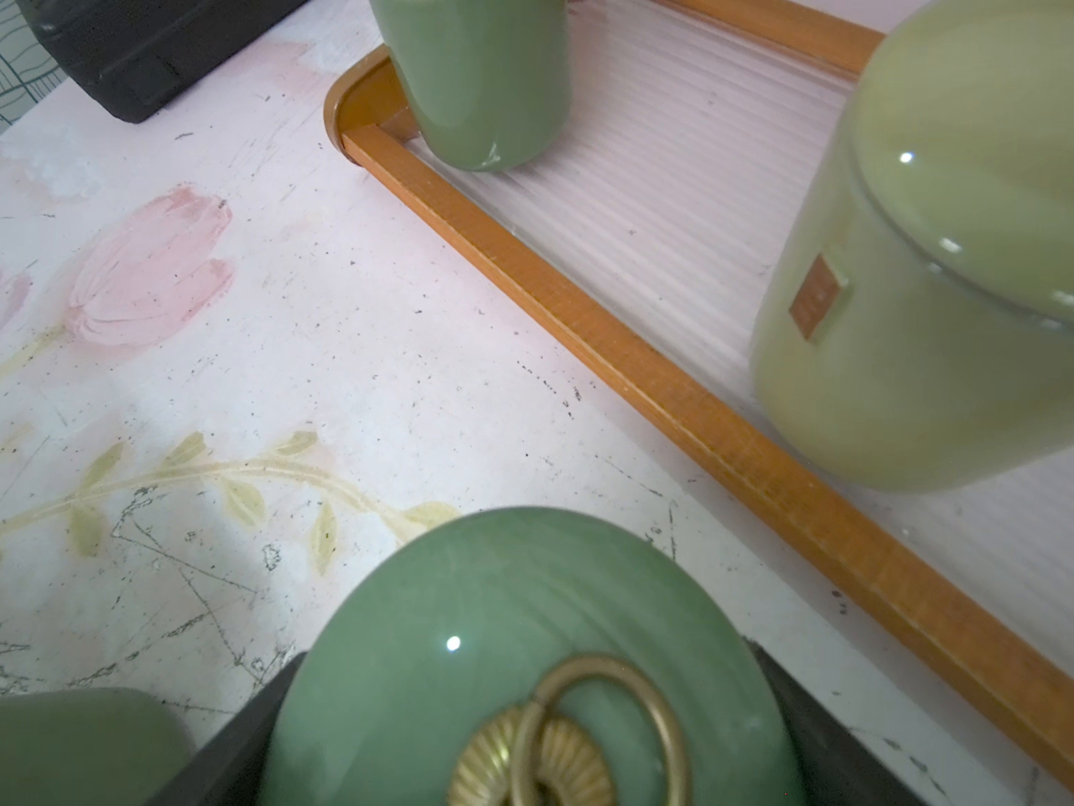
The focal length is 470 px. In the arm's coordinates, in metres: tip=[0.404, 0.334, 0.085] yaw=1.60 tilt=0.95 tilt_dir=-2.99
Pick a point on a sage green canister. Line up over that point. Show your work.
Sage green canister: pixel (479, 56)
Spot straight below the gripper: (524, 674)
Gap right in the picture ≈ -0.016 m
Gap up in the picture ≈ 0.186 m
Picture right, in the arm's axes = (cos(yaw), sin(yaw)) = (cos(1.60), sin(1.60)) = (-0.029, 1.000)
Picture up, in the arm's axes = (-sin(yaw), cos(yaw)) = (-1.000, -0.029)
Move = gap right * picture right + gap up * picture up = -0.016 * (-0.029, 1.000) + 0.186 * (-1.000, -0.029) = (-0.186, -0.021) m
Goal = tip + move = (0.404, 0.334) + (-0.186, -0.021) = (0.218, 0.313) m
Length of the move = sqrt((-0.186)^2 + (-0.021)^2) = 0.187 m
Lined up already (within 0.02 m)? 0.187 >= 0.02, so no
